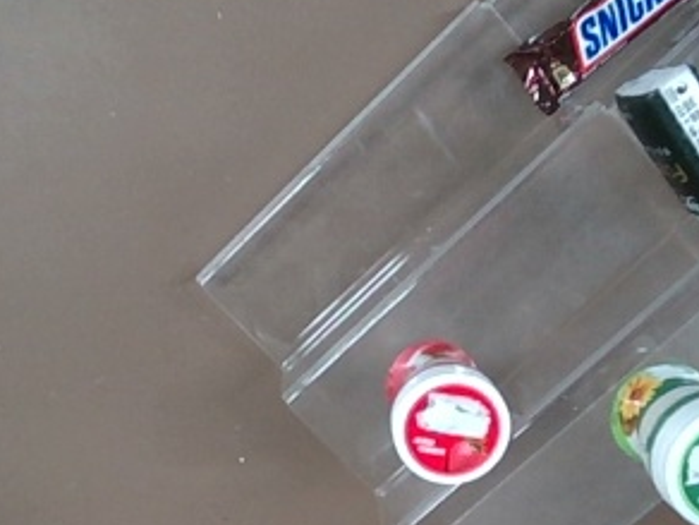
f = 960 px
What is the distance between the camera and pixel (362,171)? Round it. Maybe 57 centimetres.
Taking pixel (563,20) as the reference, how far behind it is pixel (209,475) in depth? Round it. 8 centimetres, approximately.
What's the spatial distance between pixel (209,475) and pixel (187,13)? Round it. Close to 28 centimetres.
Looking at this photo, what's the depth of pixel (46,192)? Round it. That's 57 centimetres.
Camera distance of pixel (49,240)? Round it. About 58 centimetres.
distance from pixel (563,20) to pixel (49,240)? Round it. Just about 32 centimetres.
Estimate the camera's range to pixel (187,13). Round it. 56 centimetres, roughly.
